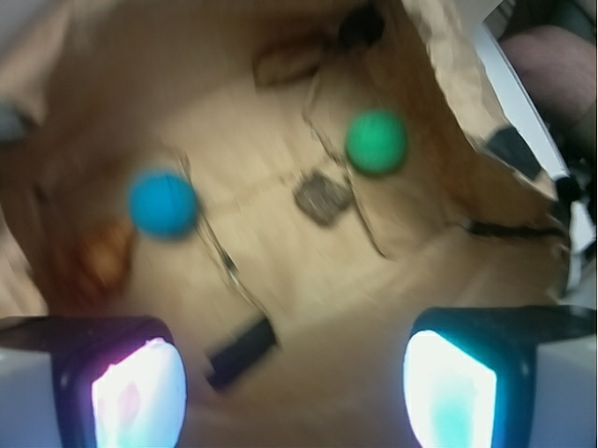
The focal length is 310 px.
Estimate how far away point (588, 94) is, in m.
0.35
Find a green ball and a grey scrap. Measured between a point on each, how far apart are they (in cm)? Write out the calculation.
Green ball: pixel (377, 135), depth ≈ 20.8 cm
Grey scrap: pixel (320, 198), depth ≈ 20.1 cm
Difference in the image plane ≈ 5.9 cm
Depth difference = 20.8 - 20.1 = 0.7 cm
Total distance = √(difference in the image plane² + depth difference²) = √(5.9² + 0.7²) = 5.9 cm
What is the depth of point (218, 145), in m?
0.22
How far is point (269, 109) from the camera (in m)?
0.22
